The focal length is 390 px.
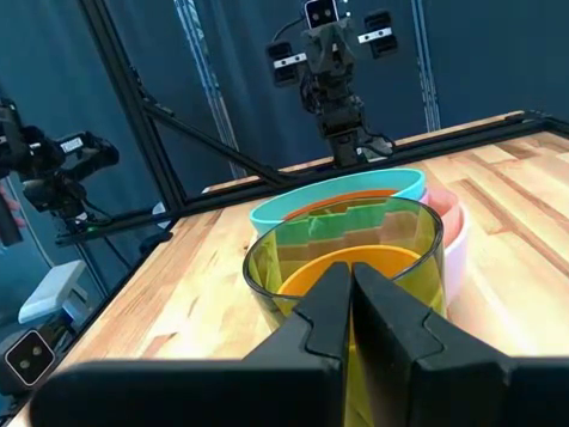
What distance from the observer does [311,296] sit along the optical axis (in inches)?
3.23

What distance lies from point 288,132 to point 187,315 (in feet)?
4.158

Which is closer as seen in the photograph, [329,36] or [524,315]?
[524,315]

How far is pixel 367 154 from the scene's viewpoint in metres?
0.756

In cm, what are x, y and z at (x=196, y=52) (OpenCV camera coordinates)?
(-33.8, -62.6, 154.4)

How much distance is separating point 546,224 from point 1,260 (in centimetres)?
218.5

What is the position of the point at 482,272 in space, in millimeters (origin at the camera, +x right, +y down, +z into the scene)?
(194, 58, 366)

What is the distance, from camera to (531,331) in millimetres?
283

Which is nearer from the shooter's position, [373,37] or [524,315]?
[524,315]

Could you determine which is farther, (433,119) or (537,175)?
(433,119)

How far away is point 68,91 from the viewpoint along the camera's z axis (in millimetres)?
1534

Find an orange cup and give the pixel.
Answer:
(386, 258)

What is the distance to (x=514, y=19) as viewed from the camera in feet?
4.143

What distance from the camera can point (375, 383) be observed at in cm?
7.9

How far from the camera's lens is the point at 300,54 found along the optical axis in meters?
0.547

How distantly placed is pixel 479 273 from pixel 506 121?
1.589 feet

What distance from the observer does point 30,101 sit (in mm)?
1570

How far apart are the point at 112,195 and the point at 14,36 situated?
0.646m
